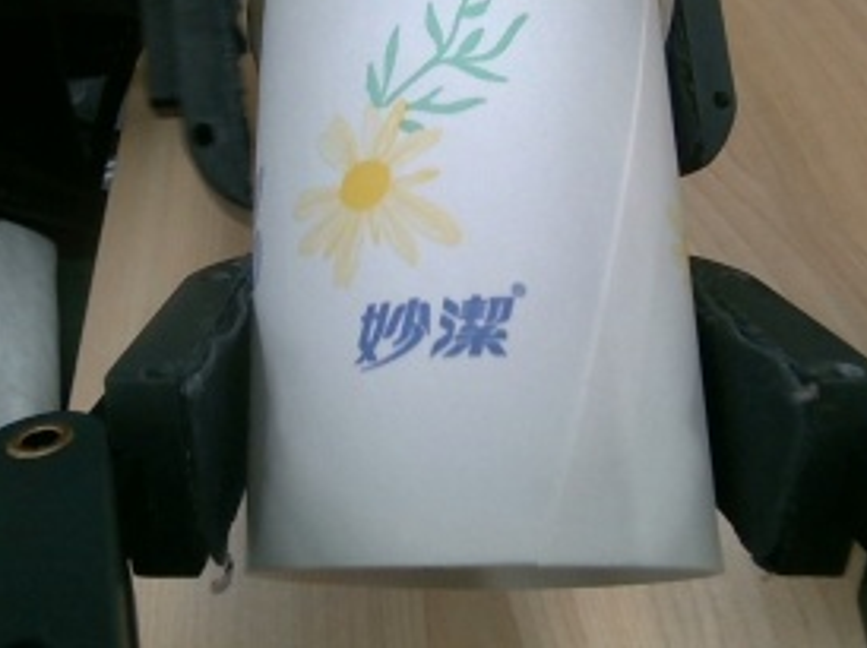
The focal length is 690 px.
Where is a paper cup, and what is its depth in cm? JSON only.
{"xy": [479, 434], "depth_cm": 6.6}
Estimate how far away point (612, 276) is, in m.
0.071
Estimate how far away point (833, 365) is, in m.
0.066
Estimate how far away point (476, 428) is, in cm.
6.6
